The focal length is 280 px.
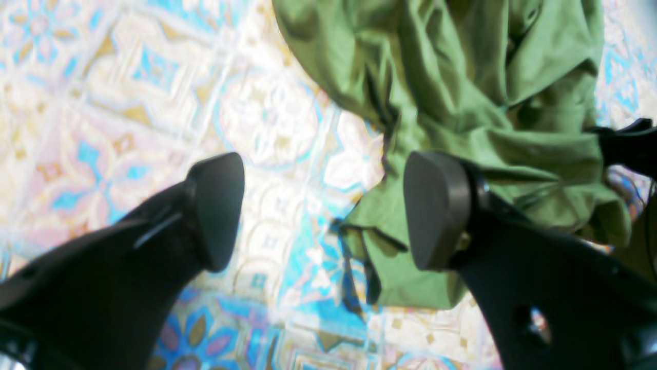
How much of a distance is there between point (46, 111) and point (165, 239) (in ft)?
0.649

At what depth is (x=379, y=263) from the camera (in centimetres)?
21.3

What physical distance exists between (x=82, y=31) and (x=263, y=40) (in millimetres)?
128

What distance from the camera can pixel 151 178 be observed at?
0.635ft

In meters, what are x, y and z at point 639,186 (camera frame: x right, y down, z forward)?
(0.398, -0.001, 0.355)

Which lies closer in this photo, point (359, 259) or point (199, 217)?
point (199, 217)

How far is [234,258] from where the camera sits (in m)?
0.200

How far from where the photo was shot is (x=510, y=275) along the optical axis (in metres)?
0.066

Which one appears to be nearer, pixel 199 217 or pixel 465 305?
pixel 199 217

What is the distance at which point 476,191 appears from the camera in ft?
0.245

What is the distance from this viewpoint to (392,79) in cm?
24.1

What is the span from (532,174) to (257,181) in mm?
247

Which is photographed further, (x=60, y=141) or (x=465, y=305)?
(x=465, y=305)

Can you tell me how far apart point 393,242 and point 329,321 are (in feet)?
0.255

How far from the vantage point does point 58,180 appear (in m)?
0.178

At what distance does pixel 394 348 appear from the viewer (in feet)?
0.728

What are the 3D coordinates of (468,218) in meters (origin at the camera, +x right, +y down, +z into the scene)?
(0.036, 0.008, 0.075)

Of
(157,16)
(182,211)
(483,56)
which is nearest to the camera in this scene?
(182,211)

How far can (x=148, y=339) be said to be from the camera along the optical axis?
2.62 inches

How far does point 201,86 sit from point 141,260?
188mm

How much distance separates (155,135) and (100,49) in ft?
0.247

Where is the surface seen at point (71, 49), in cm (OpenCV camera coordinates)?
(-18.6, -9.8, 19.4)

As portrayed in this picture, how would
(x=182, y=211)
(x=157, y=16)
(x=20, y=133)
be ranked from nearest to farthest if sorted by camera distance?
(x=182, y=211) < (x=20, y=133) < (x=157, y=16)
